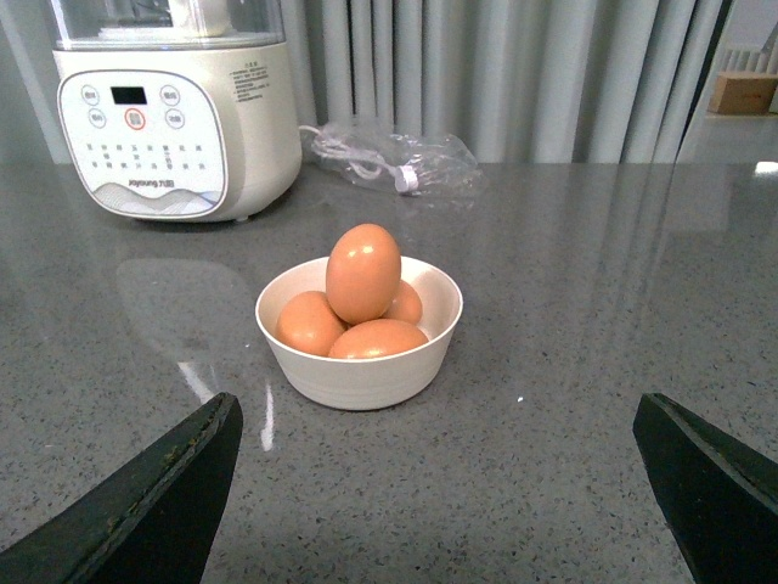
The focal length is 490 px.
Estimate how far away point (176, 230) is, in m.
0.50
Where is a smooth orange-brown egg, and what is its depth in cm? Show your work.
Pixel: (362, 264)
Endpoints: (363, 224), (363, 321)
Apparent size = 321 − 224 = 97 px
True size ≈ 5.4 cm
Distance = focal length × true size / apparent size = 490 × 5.4 / 97 = 27.3 cm
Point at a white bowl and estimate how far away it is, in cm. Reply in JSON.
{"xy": [344, 383], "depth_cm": 24.4}
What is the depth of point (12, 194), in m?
0.62
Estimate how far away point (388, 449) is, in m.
0.24
